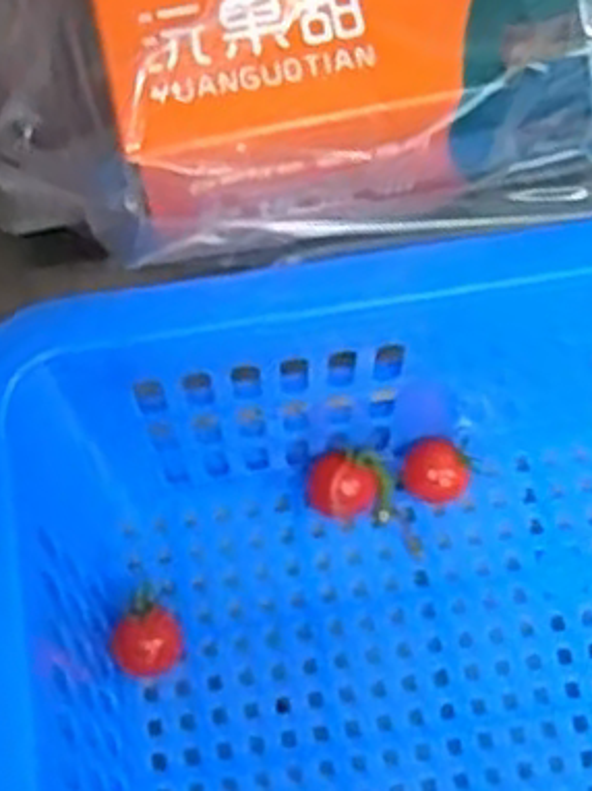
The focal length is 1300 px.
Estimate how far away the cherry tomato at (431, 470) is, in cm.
52.2
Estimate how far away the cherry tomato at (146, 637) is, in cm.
49.9
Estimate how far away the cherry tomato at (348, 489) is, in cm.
51.9
